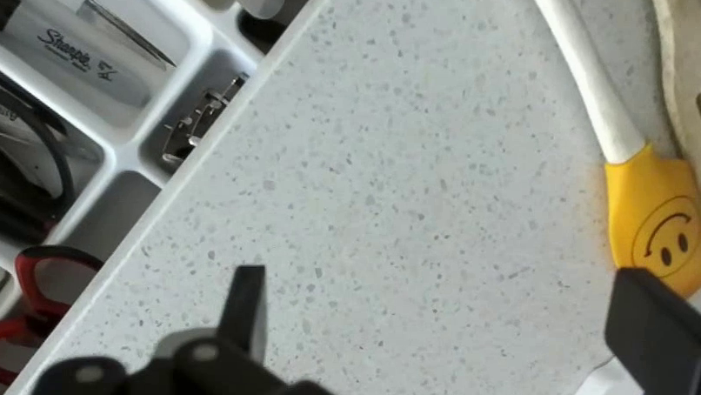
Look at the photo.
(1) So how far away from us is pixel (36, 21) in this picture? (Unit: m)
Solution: 0.372
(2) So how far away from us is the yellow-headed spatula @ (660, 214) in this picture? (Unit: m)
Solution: 0.353
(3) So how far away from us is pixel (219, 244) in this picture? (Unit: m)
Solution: 0.287
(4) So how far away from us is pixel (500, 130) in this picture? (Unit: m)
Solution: 0.327
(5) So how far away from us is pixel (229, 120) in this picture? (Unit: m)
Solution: 0.282
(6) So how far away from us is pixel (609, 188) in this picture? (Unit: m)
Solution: 0.345
